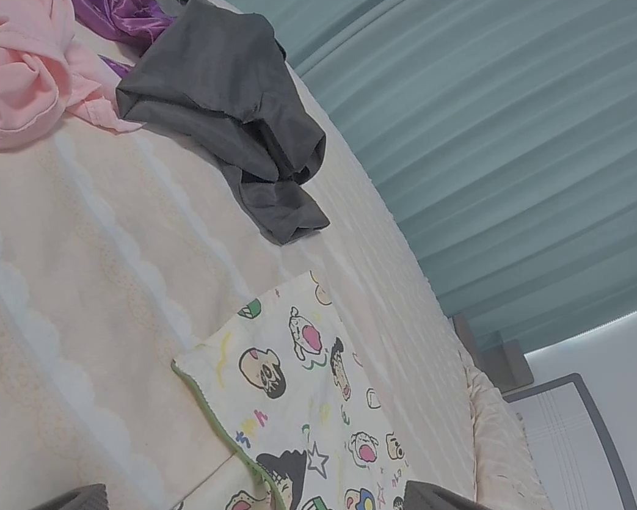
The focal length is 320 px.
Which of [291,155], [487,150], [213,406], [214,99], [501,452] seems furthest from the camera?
[487,150]

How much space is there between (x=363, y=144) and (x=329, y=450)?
4.673 ft

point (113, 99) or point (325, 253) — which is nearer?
point (113, 99)

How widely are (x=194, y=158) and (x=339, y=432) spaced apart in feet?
0.94

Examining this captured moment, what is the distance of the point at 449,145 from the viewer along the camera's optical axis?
4.509 feet

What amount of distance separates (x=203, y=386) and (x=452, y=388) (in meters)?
0.80

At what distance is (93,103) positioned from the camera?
20.0cm

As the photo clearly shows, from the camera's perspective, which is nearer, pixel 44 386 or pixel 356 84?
pixel 44 386

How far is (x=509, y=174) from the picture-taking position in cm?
133.5

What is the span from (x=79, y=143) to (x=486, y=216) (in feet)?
5.06

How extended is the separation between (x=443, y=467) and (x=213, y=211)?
54.7 centimetres

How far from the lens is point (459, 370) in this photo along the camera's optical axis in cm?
95.7

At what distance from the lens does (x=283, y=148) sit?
37.5 cm

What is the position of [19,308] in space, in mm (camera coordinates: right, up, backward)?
(-134, -17, -102)

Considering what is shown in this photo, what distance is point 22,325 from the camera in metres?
0.10

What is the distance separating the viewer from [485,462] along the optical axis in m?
0.65

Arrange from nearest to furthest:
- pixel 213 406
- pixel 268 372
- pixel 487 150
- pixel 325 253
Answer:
pixel 213 406, pixel 268 372, pixel 325 253, pixel 487 150

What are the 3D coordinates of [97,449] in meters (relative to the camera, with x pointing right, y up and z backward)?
(-0.096, -0.083, -0.099)

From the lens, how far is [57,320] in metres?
0.12

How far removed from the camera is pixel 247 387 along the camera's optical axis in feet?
0.59

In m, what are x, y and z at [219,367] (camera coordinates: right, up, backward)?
(-0.059, -0.067, -0.177)

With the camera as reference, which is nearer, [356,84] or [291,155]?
[291,155]

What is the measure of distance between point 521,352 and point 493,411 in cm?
80.2
